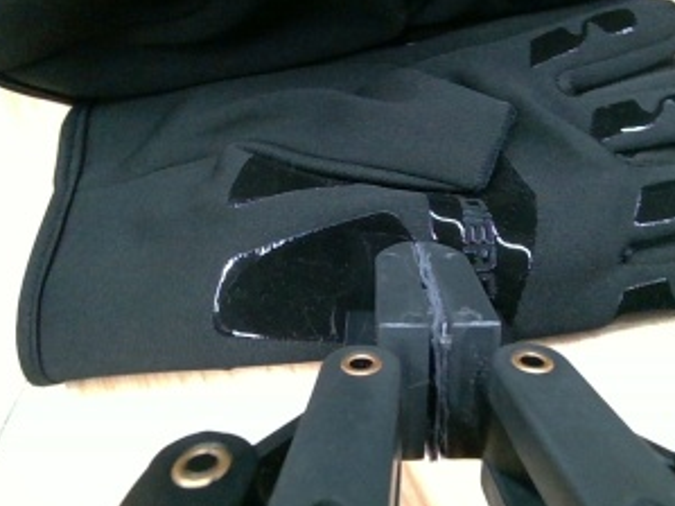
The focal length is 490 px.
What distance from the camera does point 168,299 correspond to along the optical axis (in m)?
0.113

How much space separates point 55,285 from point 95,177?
0.037m

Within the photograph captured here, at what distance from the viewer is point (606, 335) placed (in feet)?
0.357

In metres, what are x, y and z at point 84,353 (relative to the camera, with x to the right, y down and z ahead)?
(-0.056, 0.022, 0.113)

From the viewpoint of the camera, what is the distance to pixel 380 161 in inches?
4.83

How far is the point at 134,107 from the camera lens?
0.518 feet

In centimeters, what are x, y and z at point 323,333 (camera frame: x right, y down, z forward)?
(-0.3, 1.7, 10.8)

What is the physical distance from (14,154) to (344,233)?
124mm

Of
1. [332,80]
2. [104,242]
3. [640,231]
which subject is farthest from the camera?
[332,80]

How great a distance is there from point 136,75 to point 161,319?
0.086m

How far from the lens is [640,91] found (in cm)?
12.0

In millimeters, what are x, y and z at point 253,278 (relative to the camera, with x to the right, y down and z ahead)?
(-18, 6, 111)

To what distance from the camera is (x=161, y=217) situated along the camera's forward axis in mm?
126

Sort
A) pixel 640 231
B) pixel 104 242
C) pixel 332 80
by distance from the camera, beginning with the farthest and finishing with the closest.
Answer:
pixel 332 80
pixel 104 242
pixel 640 231

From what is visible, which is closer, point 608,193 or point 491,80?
point 608,193

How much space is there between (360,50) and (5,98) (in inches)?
5.02

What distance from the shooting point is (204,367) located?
0.109 meters

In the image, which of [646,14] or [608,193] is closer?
[608,193]

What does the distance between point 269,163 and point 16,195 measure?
8.6cm

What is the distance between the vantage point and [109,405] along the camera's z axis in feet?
0.370

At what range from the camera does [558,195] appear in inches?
4.26

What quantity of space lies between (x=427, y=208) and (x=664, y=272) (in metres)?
0.055

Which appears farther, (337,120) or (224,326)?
(337,120)
